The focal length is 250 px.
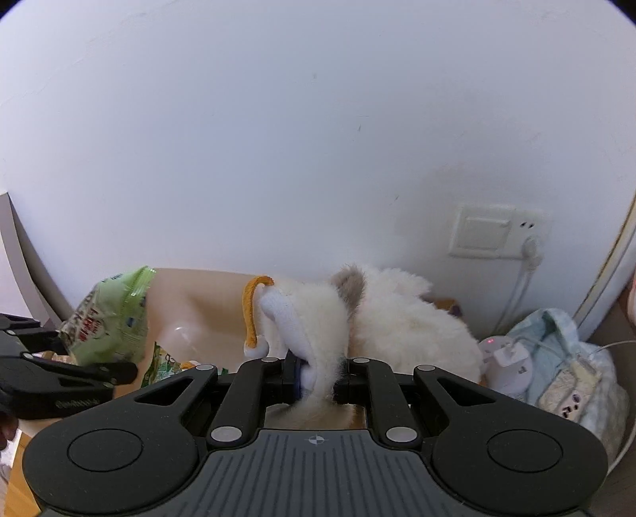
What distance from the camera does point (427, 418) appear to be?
6.7 centimetres

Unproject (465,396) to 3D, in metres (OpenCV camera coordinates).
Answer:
(0.053, 0.047, 0.067)

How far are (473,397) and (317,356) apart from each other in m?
0.066

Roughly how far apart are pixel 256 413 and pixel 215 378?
0.031 m

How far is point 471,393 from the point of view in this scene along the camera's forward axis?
66 mm

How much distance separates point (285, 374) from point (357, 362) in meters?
0.032

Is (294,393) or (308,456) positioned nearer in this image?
(308,456)

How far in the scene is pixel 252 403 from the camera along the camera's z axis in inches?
2.54

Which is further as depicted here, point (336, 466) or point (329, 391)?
point (329, 391)

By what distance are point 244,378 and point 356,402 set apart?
0.150 ft

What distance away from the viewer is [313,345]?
4.04 inches

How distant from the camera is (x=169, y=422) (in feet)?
0.162

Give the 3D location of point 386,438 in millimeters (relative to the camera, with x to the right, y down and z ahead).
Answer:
(18, 44, 50)

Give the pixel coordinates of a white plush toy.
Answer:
[313,313]

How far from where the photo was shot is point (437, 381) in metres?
0.076

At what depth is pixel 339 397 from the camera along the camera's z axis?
3.54 inches

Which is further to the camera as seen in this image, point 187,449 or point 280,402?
point 280,402

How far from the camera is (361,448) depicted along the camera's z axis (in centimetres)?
4.7
